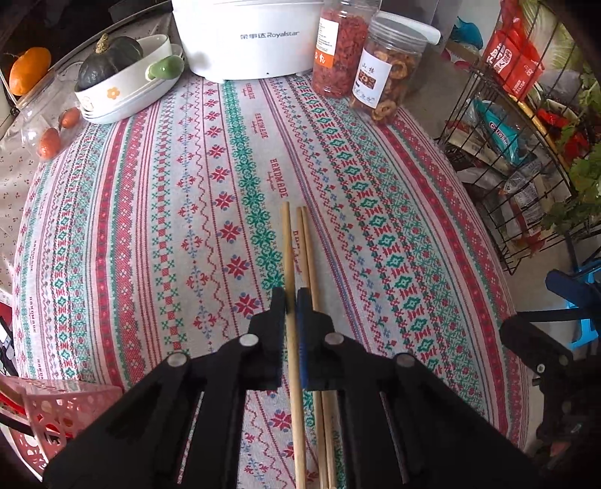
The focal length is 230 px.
Hey, which is nearer the camera, the surface at (143, 135) or the patterned tablecloth seen at (150, 226)?
patterned tablecloth seen at (150, 226)
For this image, is the surface at (368, 73) less than 300 mm away from the camera? Yes or no?
yes
When you look at this picture and think about how far things are from the camera, which would you say is nearer, the surface at (128, 141) or the surface at (349, 276)?
surface at (349, 276)
Depth to the surface at (117, 310), please. (Unit: mm) A rough figure will do.
138
What distance separates the surface at (139, 312) from the camera (mm)? A rough figure will do.
140
Camera-to-surface at (170, 348) range (mm)? A rough figure will do.
132
